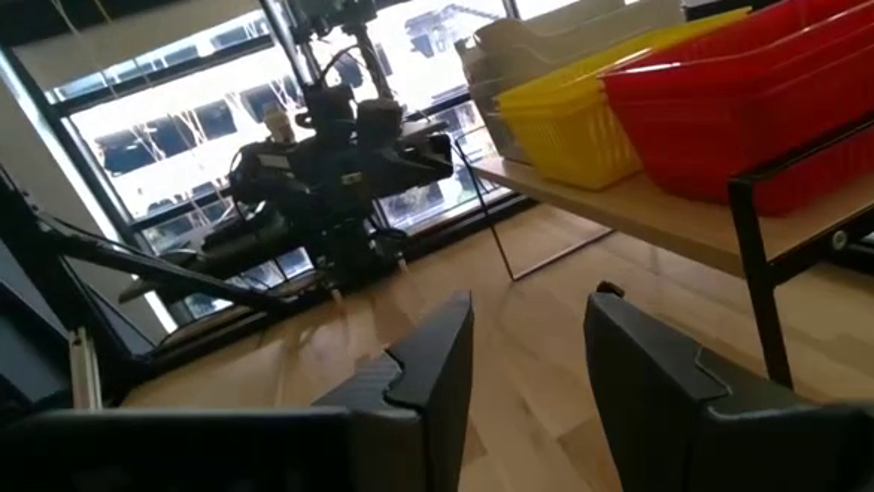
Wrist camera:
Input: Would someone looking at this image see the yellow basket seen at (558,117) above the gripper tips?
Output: Yes.
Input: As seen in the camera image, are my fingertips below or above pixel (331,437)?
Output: In the camera image, the fingertips are above pixel (331,437).
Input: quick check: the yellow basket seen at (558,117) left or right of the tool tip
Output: Confirmed: right.
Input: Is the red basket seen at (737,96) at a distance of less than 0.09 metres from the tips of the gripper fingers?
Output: No.
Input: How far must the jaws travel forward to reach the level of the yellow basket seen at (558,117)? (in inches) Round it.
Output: About 8 inches, forward only.
